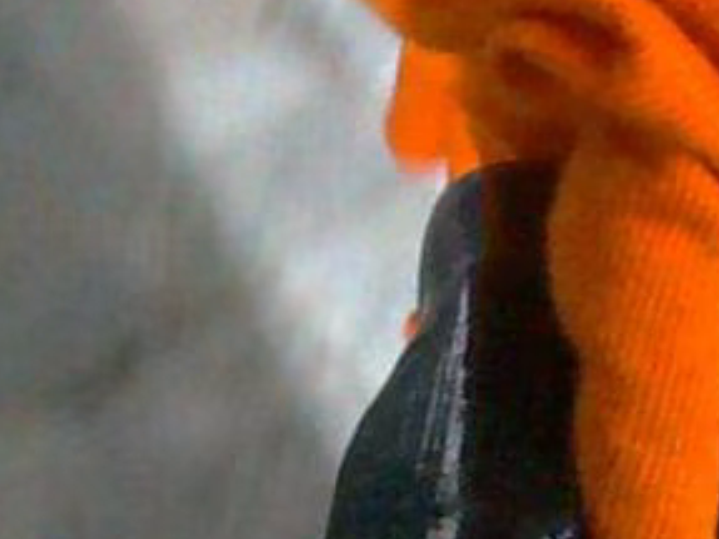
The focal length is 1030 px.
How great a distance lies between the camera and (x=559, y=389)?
59 mm

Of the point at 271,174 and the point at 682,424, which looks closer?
the point at 682,424

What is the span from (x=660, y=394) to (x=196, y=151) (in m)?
0.87

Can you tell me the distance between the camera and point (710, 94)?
2.17 inches

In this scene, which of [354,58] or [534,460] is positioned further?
[354,58]

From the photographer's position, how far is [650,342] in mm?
56

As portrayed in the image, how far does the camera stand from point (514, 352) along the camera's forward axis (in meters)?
0.06

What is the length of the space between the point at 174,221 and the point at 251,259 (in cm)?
7.9

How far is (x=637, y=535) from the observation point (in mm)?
55

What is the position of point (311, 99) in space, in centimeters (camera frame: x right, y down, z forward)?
(-4.0, -14.9, 88.9)

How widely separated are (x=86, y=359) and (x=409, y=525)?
0.85 m

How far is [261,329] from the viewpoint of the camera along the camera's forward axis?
2.773 ft

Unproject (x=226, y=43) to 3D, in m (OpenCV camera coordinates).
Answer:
(-0.118, -0.203, 0.921)

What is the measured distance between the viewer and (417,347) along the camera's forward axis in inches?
2.65

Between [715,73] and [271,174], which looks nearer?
[715,73]

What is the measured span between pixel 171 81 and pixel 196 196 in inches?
4.47

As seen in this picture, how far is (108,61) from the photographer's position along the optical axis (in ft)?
3.09
